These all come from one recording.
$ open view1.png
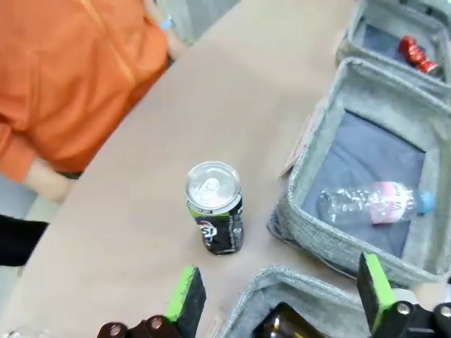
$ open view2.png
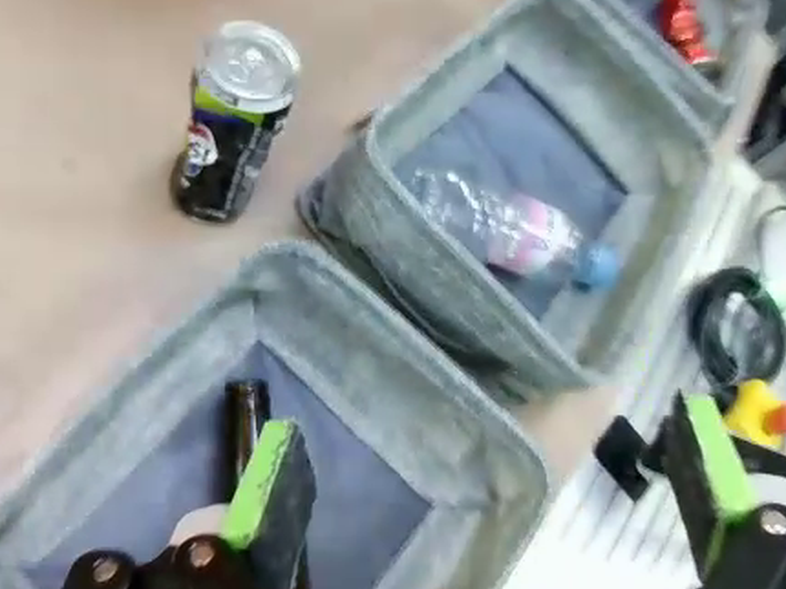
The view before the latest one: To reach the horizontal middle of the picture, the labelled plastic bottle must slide left.
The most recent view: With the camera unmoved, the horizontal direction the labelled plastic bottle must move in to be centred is left.
